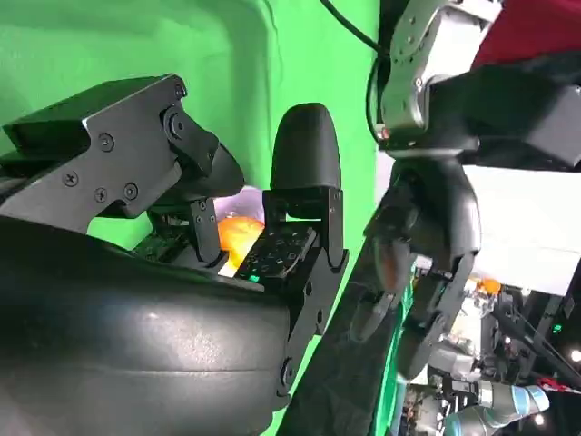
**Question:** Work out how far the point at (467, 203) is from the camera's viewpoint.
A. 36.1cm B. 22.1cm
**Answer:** B

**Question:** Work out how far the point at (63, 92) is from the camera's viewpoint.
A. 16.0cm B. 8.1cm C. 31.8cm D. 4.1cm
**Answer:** A

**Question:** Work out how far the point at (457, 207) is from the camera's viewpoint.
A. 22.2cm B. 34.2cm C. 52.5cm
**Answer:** A

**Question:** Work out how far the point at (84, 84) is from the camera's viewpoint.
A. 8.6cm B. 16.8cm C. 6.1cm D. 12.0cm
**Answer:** B

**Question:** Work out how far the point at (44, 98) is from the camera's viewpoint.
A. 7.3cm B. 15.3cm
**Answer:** B

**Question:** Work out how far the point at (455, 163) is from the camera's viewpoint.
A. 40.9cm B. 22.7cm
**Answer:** B

